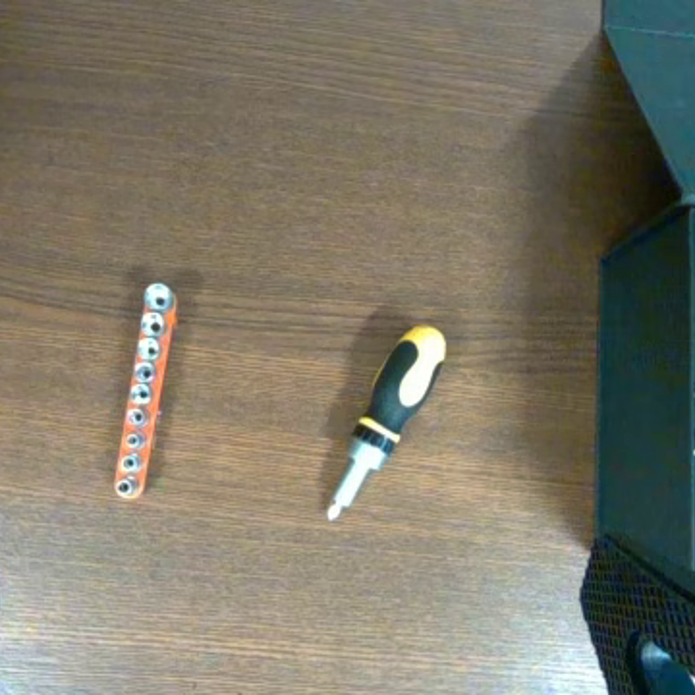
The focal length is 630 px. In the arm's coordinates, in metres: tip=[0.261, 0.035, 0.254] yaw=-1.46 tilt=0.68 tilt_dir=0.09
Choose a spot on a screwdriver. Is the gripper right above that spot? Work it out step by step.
Screwdriver: at (385, 421)
Where the gripper would land: (282, 511)
Gap right in the picture ≈ 0.055 m
Gap up in the picture ≈ 0.048 m
Picture right, in the arm's axes = (cos(yaw), sin(yaw)) = (cos(-1.46), sin(-1.46)) = (0.111, -0.994)
Picture up, in the arm's axes = (-sin(yaw), cos(yaw)) = (0.994, 0.111)
Move = gap right × picture right + gap up × picture up = 0.055 × (0.111, -0.994) + 0.048 × (0.994, 0.111) = (0.054, -0.049) m
New position = tip + move = (0.261, 0.035) + (0.054, -0.049) = (0.315, -0.014) m
Distance to move = √(0.054² + (-0.049)²) = 0.073 m
Lined up (within 0.02 m)? 0.073 ≥ 0.02, so no
